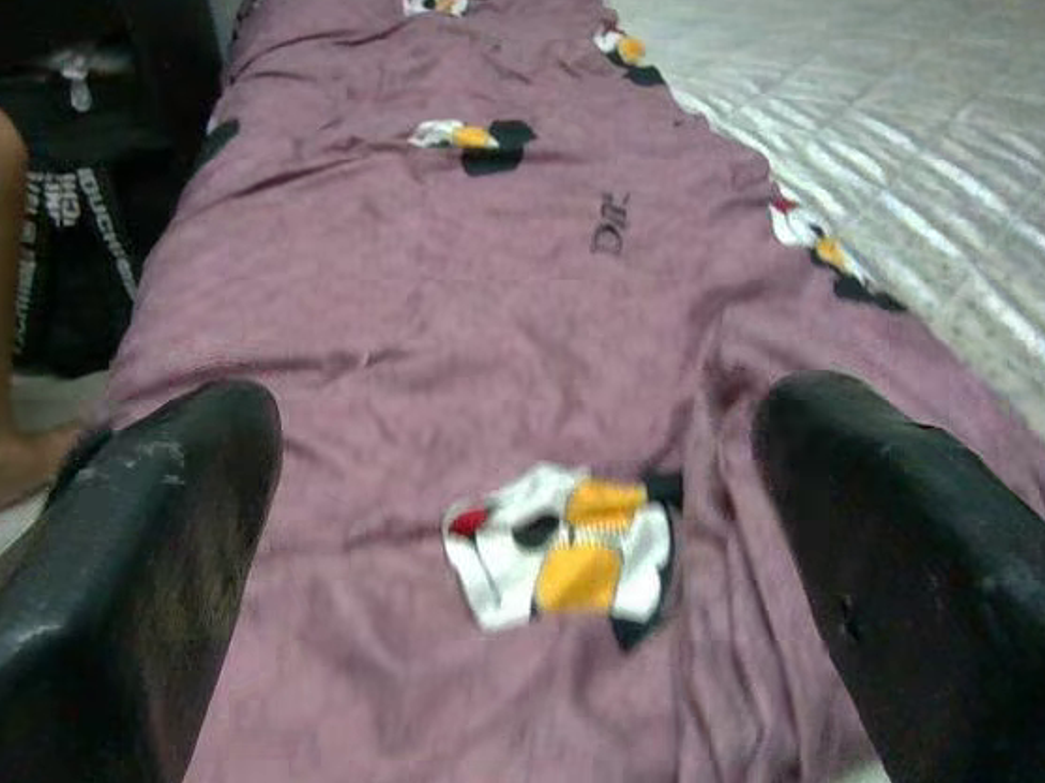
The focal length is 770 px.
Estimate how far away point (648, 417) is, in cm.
39.7
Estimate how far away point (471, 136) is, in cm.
72.2
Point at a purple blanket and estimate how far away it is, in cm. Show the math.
Pixel: (558, 280)
Opposite edges: (115, 369), (965, 369)
Apparent span = 965 - 115 = 850 px
True span ≈ 51.4 cm
Distance = focal length · true span / apparent span = 770 · 51.4 / 850 = 46.6 cm
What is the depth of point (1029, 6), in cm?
106.7
